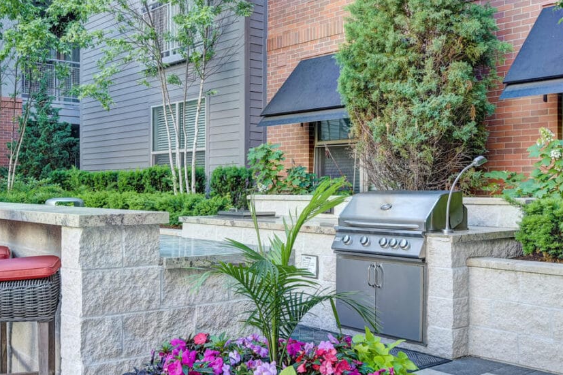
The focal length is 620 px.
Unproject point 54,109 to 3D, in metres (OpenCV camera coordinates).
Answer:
(-5.96, -2.05, 15.74)

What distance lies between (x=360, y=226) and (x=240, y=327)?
2273 millimetres

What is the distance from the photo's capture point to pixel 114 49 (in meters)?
10.5

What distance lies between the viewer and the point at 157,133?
11758mm

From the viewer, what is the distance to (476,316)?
5.09 m

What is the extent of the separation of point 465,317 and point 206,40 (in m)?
6.26

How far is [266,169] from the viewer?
8803 millimetres

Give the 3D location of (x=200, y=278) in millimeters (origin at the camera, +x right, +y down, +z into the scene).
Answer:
(-380, 426, 2851)

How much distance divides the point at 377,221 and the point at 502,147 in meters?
2.47

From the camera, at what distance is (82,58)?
13.8 meters

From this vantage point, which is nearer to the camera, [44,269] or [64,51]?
[44,269]

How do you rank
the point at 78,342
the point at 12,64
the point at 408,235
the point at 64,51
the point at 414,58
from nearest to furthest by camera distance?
the point at 78,342, the point at 408,235, the point at 414,58, the point at 64,51, the point at 12,64

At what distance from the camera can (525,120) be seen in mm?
6953

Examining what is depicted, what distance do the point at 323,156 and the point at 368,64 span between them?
239cm

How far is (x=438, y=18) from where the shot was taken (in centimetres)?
657

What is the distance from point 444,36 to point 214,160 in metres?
4.87

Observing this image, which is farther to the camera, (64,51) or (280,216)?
(64,51)

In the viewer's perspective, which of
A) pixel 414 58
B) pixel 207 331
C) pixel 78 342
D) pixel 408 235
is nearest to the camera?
pixel 78 342

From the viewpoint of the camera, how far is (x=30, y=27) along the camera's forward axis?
1068 centimetres

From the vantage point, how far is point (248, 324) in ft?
9.58

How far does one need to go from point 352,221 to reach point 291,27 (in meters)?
4.81

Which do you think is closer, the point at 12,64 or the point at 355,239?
the point at 355,239

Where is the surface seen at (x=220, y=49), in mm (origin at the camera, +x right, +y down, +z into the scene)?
(-1017, -2300, 10213)
